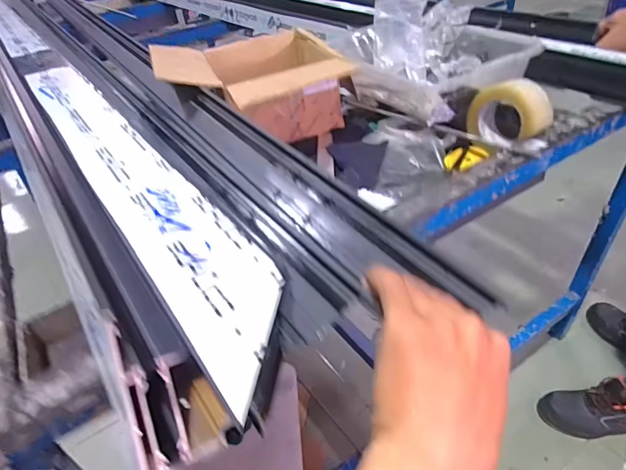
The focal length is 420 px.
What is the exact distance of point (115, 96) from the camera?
0.73m

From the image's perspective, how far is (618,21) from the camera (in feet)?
2.43

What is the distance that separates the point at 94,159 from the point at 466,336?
0.50 metres

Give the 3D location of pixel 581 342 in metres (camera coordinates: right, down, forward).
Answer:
(0.854, 0.340, 1.329)

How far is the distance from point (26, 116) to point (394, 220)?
67.7 cm

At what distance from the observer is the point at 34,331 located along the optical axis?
44.7cm

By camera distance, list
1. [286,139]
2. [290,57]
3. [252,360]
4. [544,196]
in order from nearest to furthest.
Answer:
1. [252,360]
2. [286,139]
3. [290,57]
4. [544,196]

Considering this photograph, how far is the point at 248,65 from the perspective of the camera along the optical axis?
913 millimetres

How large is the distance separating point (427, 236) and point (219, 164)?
0.28 m

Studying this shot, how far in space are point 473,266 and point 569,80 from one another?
1176mm

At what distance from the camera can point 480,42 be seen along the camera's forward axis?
847 millimetres

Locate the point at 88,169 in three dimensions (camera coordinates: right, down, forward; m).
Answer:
(-0.278, -0.082, 0.520)

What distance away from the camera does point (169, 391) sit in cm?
29.8

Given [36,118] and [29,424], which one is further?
[36,118]

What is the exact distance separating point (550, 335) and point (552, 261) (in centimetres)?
46.8

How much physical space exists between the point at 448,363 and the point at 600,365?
1.38 m

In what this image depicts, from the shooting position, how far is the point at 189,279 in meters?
0.35

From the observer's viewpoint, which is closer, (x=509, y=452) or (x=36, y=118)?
(x=36, y=118)

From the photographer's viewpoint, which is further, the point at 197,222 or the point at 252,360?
the point at 197,222

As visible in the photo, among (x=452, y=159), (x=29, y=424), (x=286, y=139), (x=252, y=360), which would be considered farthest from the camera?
(x=286, y=139)

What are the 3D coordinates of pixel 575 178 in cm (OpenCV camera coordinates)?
(114.5, -24.6, 182.9)

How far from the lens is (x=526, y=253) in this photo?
68.06 inches

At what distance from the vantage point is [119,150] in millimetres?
556
